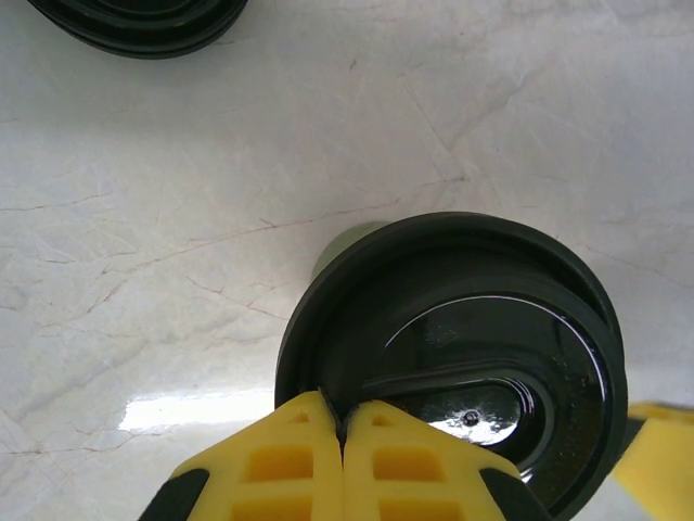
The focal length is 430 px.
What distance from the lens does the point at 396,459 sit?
7.2 centimetres

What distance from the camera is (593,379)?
9.4 centimetres

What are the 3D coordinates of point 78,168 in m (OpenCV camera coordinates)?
(-0.109, -0.039, 0.175)

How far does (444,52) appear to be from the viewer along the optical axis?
0.654ft

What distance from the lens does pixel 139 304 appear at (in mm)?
190

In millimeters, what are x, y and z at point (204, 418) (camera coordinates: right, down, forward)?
(-66, 76, 206)

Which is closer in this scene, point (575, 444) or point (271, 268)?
point (575, 444)

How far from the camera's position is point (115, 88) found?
0.173 metres

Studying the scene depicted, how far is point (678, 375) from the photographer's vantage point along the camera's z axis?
27.0cm

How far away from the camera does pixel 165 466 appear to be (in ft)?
0.677

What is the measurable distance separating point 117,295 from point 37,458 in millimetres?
85

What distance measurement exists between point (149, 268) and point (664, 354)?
0.303 m

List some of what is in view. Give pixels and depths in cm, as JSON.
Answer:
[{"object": "lid", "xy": [466, 347], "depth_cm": 8.9}]

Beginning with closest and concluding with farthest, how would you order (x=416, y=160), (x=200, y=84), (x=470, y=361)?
(x=470, y=361), (x=200, y=84), (x=416, y=160)

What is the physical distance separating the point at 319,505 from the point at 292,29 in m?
0.185

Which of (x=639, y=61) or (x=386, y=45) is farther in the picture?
(x=639, y=61)

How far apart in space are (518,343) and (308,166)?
133 mm

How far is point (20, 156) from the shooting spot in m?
0.170
